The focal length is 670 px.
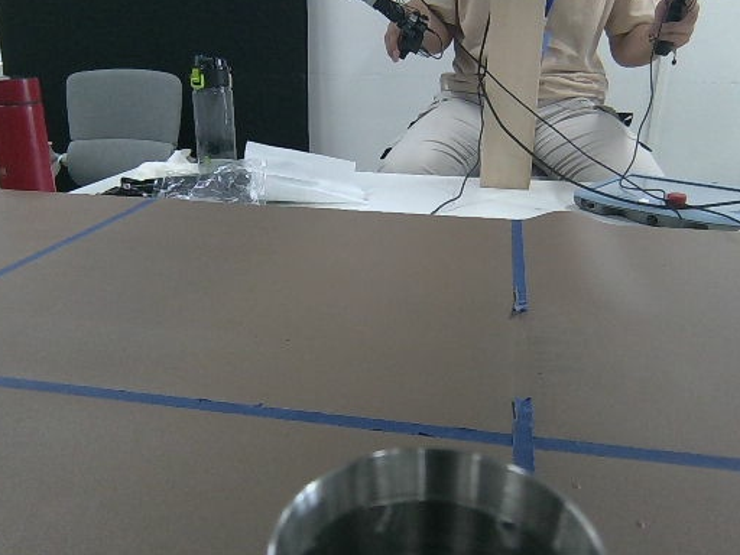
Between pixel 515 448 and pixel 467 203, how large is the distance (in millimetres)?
884

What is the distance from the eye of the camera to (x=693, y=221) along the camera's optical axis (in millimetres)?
986

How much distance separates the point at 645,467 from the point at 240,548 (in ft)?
0.59

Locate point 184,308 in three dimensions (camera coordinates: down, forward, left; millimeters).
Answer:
(22, 471, 130)

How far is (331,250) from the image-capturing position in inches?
23.36

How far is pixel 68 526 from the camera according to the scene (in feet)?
0.87

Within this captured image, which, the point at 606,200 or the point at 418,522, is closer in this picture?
the point at 418,522

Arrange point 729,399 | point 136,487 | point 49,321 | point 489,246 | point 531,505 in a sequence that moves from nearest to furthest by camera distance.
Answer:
point 531,505
point 136,487
point 729,399
point 49,321
point 489,246

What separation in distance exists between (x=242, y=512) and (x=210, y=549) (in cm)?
2.3

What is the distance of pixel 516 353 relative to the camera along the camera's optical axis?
40.8 cm

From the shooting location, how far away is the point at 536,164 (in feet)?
5.27

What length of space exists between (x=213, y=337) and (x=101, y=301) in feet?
0.36

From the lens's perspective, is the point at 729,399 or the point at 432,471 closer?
the point at 432,471

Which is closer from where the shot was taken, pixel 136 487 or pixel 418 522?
pixel 418 522

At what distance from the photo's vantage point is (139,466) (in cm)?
30.2

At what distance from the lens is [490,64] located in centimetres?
121.0

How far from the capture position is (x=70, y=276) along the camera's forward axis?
1.735 ft

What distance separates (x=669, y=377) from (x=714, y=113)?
2363mm

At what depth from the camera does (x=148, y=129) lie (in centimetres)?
238.8

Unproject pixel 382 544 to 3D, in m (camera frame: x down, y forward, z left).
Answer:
(0.045, 0.112, -0.002)

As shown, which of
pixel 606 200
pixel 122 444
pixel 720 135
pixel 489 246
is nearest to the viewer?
pixel 122 444

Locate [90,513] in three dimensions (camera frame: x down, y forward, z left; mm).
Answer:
(96, 272, 114)

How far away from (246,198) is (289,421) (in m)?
0.74
